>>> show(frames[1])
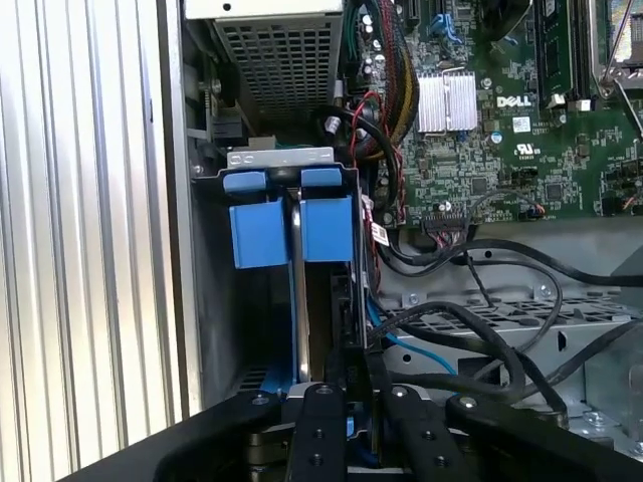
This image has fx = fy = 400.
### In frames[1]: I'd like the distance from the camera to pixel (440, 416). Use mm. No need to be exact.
roughly 92 mm

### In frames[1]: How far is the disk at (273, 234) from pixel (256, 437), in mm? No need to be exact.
roughly 88 mm

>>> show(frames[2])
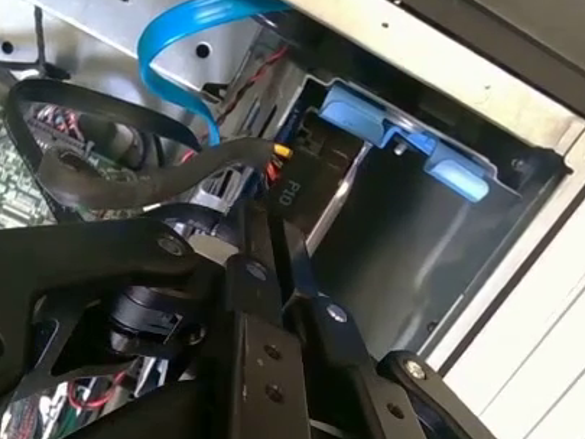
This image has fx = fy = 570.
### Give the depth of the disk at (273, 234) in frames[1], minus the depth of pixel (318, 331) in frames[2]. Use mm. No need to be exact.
48 mm

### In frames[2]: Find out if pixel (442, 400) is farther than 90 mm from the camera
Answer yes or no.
yes

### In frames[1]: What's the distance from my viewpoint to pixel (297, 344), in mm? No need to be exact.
roughly 178 mm

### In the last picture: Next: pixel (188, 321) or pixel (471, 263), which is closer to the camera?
pixel (188, 321)

